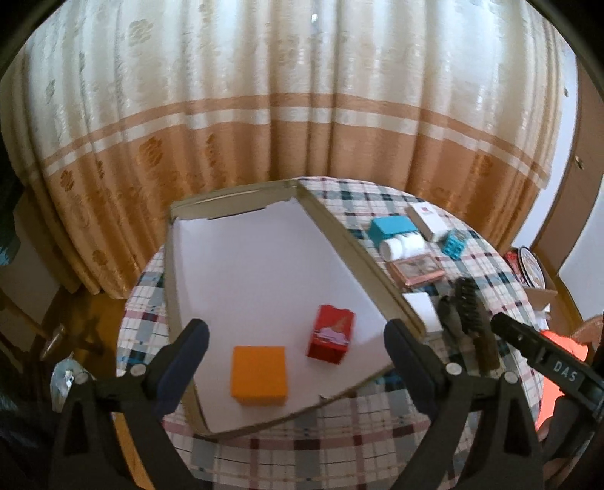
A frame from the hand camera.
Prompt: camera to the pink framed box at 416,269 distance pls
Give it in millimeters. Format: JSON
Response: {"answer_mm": 264}

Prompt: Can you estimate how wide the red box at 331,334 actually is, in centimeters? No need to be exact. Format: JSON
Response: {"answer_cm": 3}

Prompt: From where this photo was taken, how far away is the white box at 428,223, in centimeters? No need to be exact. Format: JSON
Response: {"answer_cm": 33}

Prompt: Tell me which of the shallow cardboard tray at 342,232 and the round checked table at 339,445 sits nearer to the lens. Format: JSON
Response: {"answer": "round checked table"}

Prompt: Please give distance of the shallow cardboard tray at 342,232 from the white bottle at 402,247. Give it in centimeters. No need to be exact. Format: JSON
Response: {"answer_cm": 9}

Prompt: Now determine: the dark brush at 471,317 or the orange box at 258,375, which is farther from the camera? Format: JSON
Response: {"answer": "dark brush"}

